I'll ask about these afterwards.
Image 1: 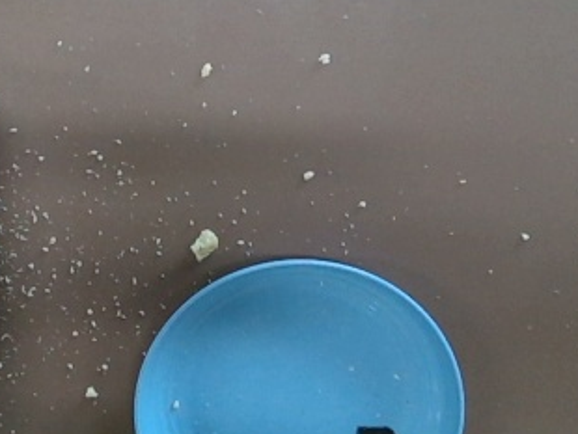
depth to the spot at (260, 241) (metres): 0.441
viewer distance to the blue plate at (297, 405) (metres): 0.464
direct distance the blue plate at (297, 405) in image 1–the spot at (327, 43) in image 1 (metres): 0.223
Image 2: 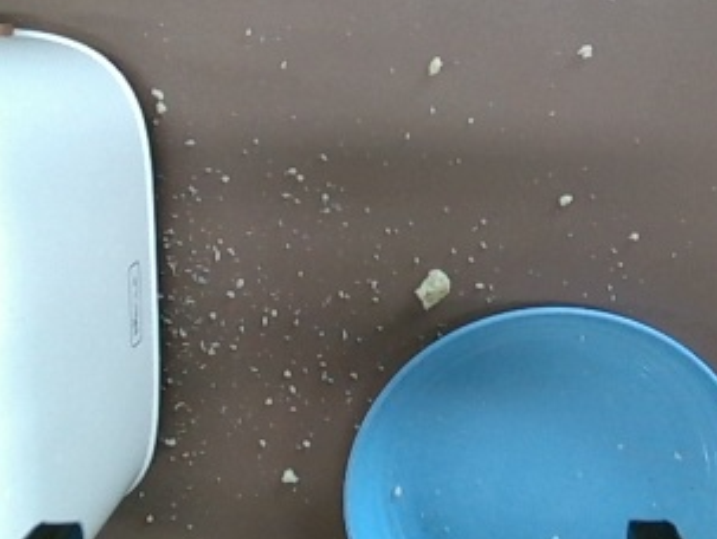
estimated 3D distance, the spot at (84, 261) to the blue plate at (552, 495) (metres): 0.252
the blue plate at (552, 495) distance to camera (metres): 0.456
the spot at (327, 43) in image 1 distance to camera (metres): 0.416
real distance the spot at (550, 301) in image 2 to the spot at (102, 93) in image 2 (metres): 0.223
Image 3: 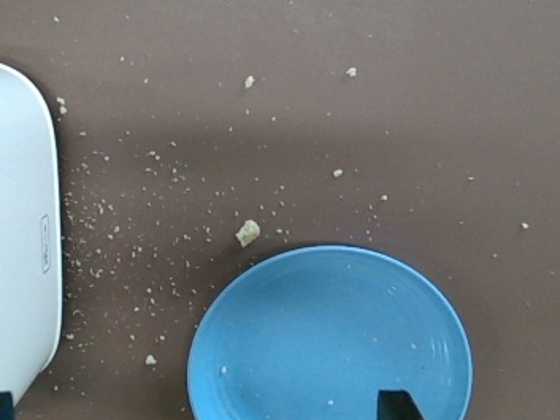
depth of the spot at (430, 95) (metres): 0.415
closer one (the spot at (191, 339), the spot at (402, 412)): spot at (402, 412)
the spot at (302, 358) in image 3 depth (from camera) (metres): 0.454
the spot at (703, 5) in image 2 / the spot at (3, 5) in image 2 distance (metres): 0.318
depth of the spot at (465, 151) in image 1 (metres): 0.440
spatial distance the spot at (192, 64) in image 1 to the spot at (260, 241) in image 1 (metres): 0.113
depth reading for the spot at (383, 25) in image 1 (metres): 0.417
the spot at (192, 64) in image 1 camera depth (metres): 0.411
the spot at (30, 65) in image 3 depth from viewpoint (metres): 0.398
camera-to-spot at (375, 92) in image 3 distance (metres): 0.413
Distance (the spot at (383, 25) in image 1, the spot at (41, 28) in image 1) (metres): 0.196
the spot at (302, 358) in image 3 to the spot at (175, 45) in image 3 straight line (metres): 0.239
